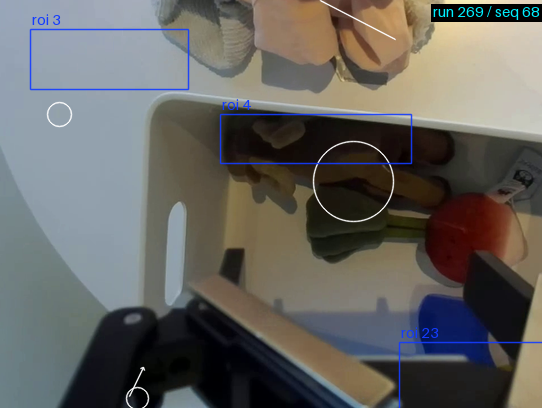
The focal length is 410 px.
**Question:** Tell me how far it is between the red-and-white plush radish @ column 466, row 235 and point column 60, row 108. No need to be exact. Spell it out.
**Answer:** Eighteen inches.

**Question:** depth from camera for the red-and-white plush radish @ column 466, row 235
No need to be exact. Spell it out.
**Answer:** Fourteen inches.

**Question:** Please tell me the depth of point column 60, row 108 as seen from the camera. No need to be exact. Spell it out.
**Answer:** Twenty inches.

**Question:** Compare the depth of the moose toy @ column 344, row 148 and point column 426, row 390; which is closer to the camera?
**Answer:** Point column 426, row 390.

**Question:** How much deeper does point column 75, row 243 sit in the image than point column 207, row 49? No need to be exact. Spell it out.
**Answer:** Four inches.

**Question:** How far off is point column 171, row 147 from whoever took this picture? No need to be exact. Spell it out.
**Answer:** Fourteen inches.

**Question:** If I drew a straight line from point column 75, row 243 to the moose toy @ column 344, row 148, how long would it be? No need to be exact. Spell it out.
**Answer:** Fifteen inches.

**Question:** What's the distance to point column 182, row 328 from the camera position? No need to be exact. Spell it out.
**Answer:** Four inches.

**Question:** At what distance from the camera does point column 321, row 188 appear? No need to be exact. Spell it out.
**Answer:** Sixteen inches.

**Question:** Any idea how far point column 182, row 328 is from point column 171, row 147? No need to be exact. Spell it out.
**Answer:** Ten inches.

